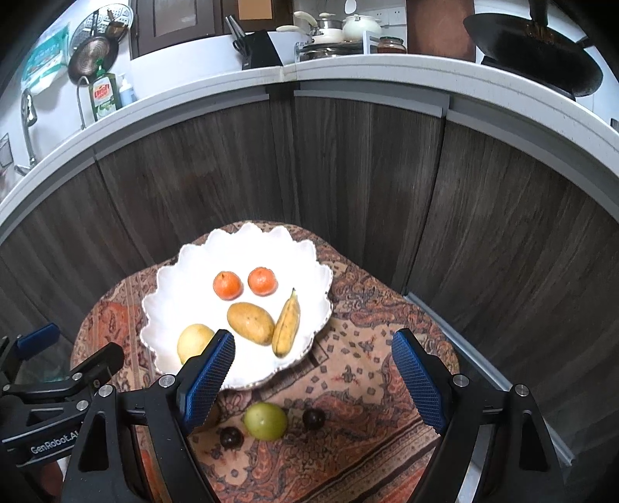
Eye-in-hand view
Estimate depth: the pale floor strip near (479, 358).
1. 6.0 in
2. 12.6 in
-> 2
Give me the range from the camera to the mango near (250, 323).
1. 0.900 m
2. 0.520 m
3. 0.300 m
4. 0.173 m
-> 3
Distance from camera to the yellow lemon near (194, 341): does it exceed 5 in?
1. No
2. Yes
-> 2
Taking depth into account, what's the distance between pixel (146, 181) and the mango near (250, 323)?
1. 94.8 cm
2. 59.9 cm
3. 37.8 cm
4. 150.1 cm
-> 3
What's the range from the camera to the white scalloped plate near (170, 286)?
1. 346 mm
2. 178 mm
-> 1
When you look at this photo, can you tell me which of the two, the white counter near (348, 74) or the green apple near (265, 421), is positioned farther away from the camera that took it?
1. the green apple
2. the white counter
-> 2
